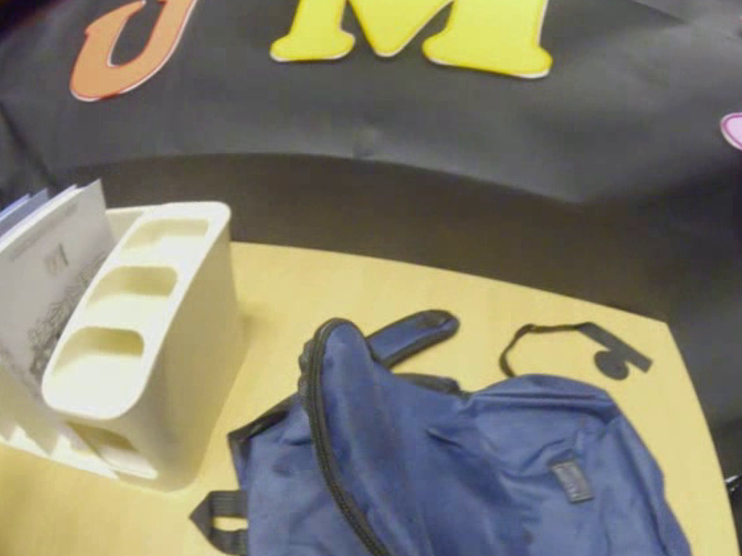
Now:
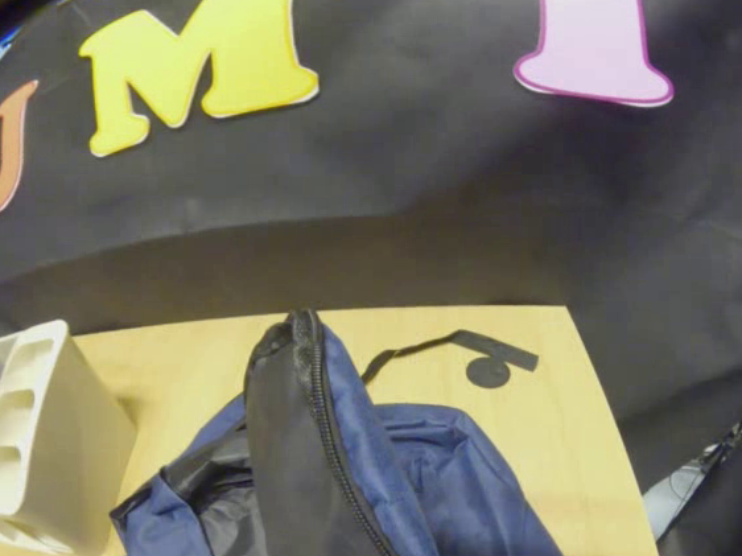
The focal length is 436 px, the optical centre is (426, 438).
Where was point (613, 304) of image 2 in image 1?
[707, 331]
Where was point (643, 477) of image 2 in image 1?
hidden
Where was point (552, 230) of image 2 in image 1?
[691, 257]
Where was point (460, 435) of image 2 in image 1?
[615, 412]
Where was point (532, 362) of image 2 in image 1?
[646, 365]
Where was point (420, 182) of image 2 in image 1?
[606, 185]
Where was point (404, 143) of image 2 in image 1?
[607, 148]
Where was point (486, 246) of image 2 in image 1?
[633, 255]
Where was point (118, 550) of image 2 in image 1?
[224, 481]
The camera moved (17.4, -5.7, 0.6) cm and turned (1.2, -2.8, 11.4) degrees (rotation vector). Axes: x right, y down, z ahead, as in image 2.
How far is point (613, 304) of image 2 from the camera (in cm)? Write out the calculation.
In image 1: (707, 331)
Lens distortion: too large to triangulate
Depth by eye ≈ 54.9 cm
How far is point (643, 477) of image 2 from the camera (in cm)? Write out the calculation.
In image 1: hidden, so can't triangulate
Depth by eye ≈ 87.9 cm
